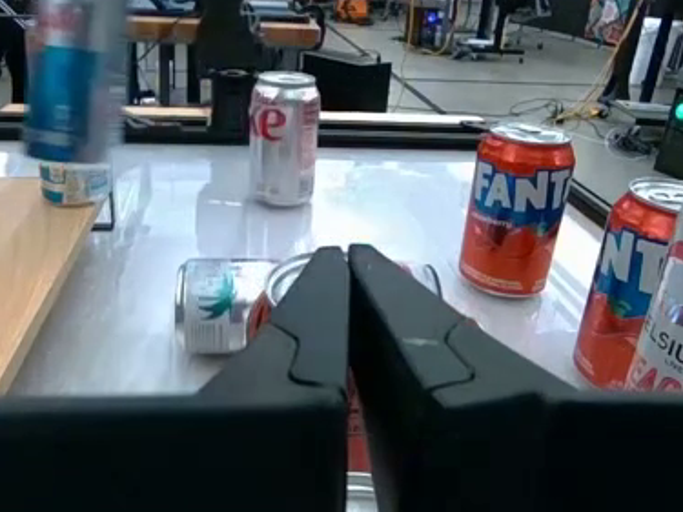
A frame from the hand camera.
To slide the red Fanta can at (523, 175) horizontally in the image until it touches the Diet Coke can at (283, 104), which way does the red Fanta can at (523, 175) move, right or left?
Left
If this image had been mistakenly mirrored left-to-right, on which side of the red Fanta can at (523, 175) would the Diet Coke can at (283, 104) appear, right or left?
Right
